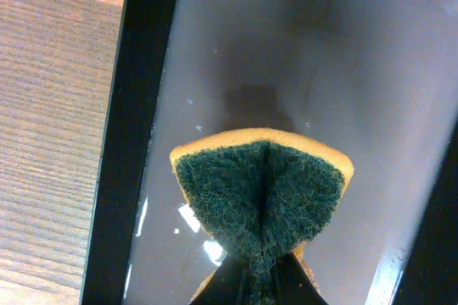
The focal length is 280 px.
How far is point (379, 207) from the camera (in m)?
0.17
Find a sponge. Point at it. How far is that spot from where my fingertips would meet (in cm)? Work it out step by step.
Where the fingertips would meet: at (258, 250), depth ~ 9.5 cm
Sponge: at (263, 178), depth ~ 8.7 cm
Forward = object depth - fingertip depth = 8.7 - 9.5 = -0.8 cm
Right of the fingertips ~ 0.2 cm
Down from the fingertips ~ -2.6 cm
Straight-line distance = sqrt(forward**2 + right**2 + down**2) = sqrt((-0.8)**2 + 0.2**2 + (-2.6)**2) = 2.7 cm
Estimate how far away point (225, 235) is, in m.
0.08
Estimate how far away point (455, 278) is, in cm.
14.6
